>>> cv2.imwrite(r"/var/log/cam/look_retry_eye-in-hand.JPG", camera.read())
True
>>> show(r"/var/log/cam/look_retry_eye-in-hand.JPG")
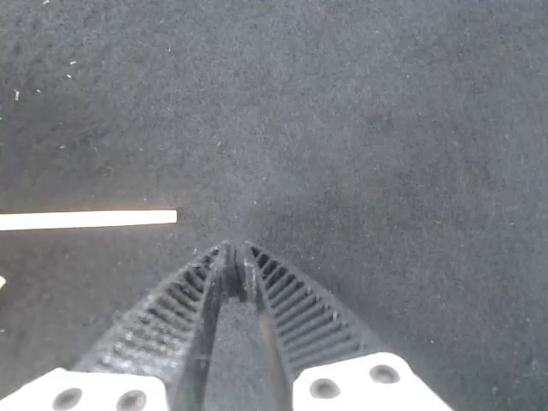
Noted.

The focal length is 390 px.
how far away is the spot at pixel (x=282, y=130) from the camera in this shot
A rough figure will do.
0.15 meters.
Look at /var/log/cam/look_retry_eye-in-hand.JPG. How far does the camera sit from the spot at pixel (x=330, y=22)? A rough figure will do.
0.16 meters.
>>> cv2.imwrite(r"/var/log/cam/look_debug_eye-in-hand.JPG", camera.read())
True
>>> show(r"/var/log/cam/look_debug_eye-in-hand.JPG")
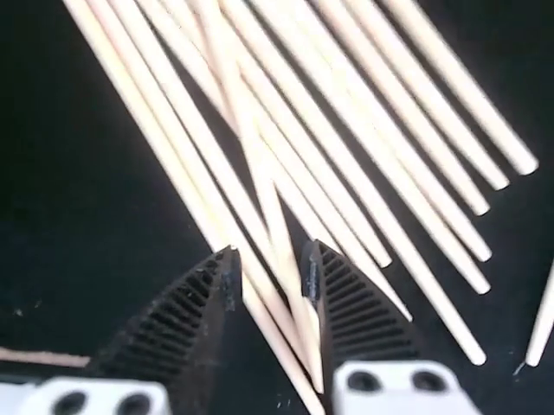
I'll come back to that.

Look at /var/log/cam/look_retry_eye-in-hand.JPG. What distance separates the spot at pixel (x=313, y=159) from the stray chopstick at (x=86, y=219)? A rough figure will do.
0.09 meters.
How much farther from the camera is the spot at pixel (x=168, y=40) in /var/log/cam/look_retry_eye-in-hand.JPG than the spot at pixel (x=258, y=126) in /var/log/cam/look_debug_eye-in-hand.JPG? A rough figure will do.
0.03 meters.
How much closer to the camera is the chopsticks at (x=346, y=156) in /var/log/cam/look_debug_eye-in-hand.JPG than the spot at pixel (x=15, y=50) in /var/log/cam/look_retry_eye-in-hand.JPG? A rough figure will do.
0.03 meters.
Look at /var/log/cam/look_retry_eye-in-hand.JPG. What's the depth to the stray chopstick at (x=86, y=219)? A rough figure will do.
0.15 meters.
